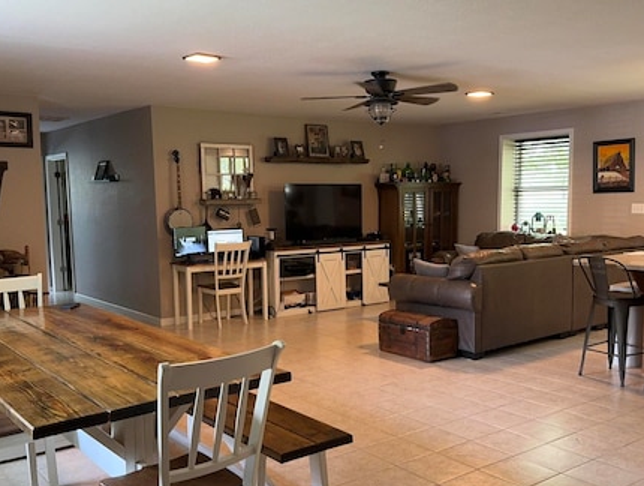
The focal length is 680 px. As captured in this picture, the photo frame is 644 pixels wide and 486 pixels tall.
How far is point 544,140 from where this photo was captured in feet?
28.8

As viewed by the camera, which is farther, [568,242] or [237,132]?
[237,132]

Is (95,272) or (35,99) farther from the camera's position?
(95,272)

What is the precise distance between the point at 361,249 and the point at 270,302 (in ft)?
4.42

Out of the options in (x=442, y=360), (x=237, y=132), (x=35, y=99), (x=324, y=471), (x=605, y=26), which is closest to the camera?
(x=324, y=471)

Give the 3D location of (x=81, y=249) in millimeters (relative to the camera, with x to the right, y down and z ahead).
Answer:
(-3254, 96, 9258)

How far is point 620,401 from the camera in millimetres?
4390

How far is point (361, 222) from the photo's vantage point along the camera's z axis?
9.09 meters

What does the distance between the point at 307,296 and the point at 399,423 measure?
4.19m

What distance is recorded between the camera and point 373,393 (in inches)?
185

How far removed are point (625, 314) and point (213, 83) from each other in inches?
150

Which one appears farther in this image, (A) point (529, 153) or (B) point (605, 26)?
(A) point (529, 153)

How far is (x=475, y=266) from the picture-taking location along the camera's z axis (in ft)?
18.1

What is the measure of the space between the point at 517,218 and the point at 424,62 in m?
4.55

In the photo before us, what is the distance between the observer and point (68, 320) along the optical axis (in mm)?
3648

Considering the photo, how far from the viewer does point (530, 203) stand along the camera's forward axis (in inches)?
355

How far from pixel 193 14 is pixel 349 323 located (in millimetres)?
4306

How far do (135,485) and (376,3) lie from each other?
2.64 m

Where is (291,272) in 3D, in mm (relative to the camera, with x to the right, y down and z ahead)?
(-360, 347, 7999)

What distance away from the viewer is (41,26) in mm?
3959

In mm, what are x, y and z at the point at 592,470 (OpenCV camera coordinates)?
(1348, 1131, 3327)

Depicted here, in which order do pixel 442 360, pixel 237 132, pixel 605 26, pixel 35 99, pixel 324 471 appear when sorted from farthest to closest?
1. pixel 237 132
2. pixel 35 99
3. pixel 442 360
4. pixel 605 26
5. pixel 324 471

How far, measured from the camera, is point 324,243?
837 centimetres
